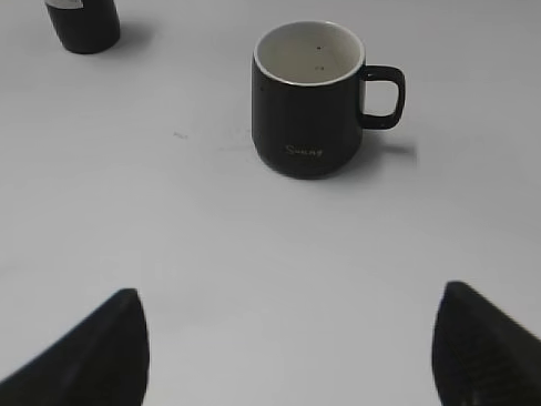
The along-axis distance from the fingertips to the mug works out to 35.0 centimetres.
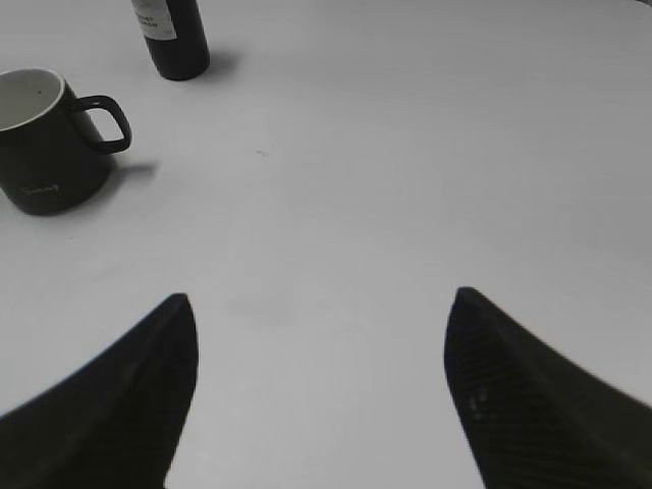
The along-axis distance from the fingertips to the mug works out to 27.9 centimetres.
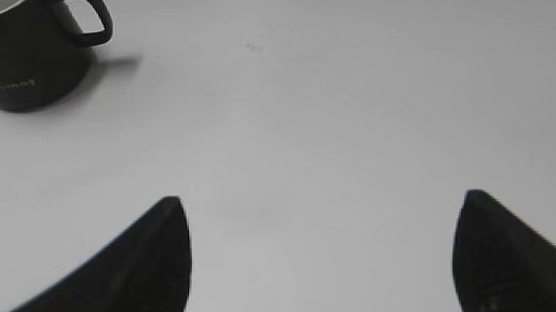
The along-axis distance from the fingertips to the mug works out to 28.2 centimetres.
